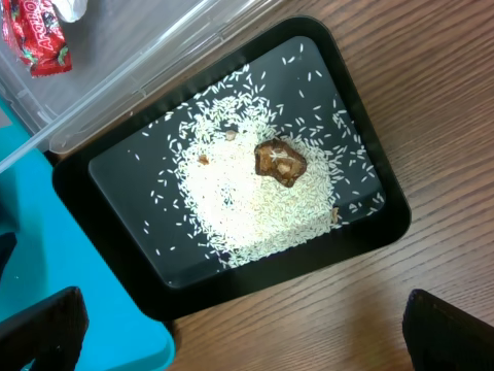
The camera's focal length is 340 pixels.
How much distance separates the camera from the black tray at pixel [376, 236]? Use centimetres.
28.6 centimeters.
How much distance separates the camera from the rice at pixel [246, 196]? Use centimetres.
31.3 centimeters.
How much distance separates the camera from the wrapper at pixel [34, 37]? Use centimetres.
24.8 centimeters.
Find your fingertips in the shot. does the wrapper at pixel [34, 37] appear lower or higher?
Higher.
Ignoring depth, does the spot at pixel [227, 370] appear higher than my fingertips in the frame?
No.
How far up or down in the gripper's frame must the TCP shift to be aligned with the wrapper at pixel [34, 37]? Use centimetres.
6.8 centimeters up.
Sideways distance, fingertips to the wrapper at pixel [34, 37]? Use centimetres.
15.7 centimeters left.
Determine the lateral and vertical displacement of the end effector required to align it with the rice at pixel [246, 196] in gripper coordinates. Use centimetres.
0.2 centimeters right, 6.9 centimeters down.
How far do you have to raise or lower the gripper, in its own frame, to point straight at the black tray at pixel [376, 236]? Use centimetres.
8.8 centimeters down.
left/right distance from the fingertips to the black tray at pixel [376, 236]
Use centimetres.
11.3 centimeters right.
